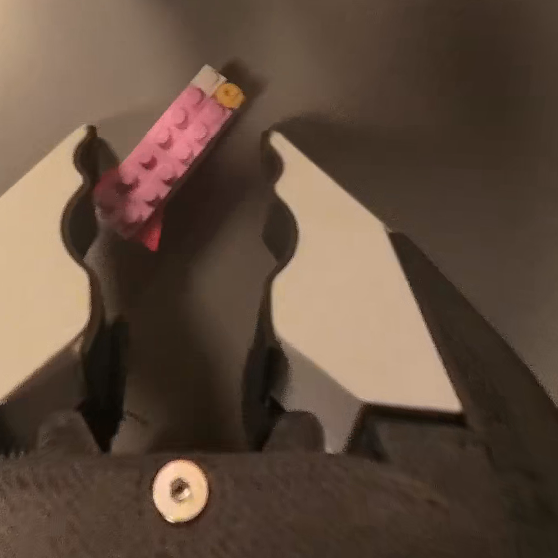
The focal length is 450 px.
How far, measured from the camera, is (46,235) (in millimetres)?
84

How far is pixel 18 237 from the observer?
0.269ft

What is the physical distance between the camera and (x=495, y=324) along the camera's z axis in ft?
0.542

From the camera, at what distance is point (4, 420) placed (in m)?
0.061

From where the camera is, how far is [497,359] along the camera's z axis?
3.19 inches

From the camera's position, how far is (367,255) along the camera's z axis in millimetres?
94

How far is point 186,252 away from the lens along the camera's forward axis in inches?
5.62

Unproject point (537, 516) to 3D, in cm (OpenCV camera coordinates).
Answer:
(2.8, 2.5, 6.6)

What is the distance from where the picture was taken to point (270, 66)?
15.2 cm

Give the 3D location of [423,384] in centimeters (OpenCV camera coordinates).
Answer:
(1.9, 1.3, 7.6)

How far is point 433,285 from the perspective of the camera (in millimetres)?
91

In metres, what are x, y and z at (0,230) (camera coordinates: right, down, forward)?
(-0.056, -0.010, 0.083)
